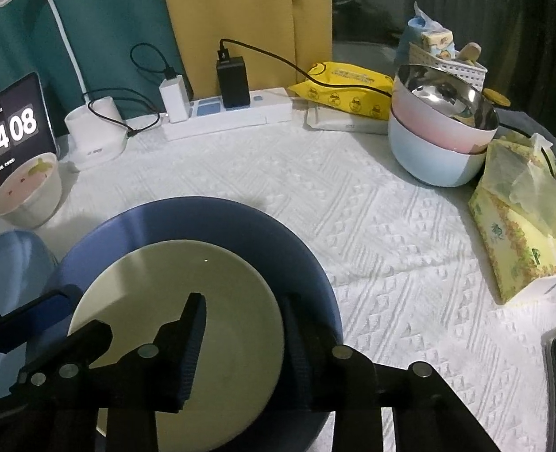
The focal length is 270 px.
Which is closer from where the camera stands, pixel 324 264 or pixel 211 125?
pixel 324 264

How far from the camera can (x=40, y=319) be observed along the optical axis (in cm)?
9.7

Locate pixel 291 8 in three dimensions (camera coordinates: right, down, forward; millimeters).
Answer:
(29, -289, 279)

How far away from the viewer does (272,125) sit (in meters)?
0.36

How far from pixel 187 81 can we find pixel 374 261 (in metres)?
0.37

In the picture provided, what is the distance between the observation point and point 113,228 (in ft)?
0.48

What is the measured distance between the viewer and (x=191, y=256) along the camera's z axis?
0.15 metres

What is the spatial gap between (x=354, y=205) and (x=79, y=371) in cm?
24.8

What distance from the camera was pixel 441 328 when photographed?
0.17 m

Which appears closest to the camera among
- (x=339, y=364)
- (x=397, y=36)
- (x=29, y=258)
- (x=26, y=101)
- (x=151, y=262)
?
(x=339, y=364)

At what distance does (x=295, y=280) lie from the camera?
0.421ft

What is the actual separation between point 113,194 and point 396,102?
332mm

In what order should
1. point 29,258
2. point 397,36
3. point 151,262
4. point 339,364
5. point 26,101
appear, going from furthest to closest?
point 397,36 → point 26,101 → point 29,258 → point 151,262 → point 339,364

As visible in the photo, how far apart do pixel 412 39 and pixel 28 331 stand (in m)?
0.51

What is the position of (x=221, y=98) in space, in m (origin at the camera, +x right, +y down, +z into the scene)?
(-0.082, -0.193, 0.373)

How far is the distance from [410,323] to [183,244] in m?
0.17

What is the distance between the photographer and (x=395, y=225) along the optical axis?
0.781 ft

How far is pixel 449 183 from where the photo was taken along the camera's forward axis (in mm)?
234

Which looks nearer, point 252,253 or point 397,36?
point 252,253

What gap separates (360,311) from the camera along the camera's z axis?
7.43 inches

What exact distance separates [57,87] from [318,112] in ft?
1.44

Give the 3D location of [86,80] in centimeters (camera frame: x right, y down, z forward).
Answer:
(-29.4, -23.5, 30.7)

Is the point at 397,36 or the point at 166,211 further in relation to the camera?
the point at 397,36
